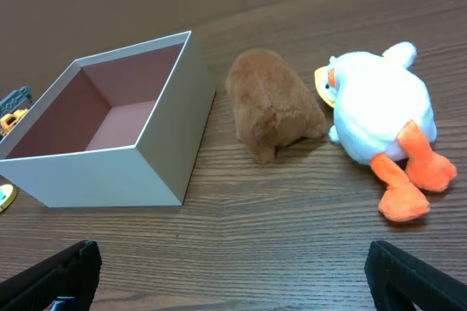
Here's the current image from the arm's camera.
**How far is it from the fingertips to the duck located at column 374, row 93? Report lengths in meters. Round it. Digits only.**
0.19

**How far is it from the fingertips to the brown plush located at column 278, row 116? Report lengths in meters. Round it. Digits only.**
0.17

